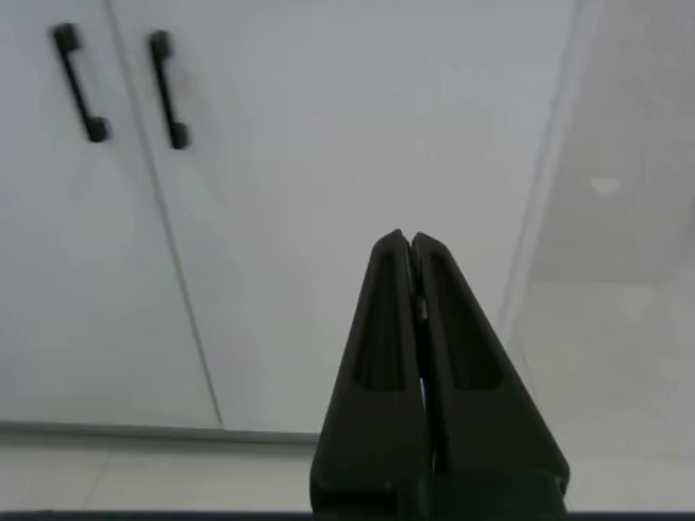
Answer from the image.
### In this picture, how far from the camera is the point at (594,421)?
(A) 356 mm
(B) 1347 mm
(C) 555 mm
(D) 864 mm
D

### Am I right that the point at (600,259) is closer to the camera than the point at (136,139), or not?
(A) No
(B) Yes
A

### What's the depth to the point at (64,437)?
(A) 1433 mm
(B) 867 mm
B

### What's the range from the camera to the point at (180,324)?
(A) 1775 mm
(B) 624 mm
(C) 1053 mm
B

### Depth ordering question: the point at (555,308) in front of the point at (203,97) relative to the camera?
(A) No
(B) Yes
A

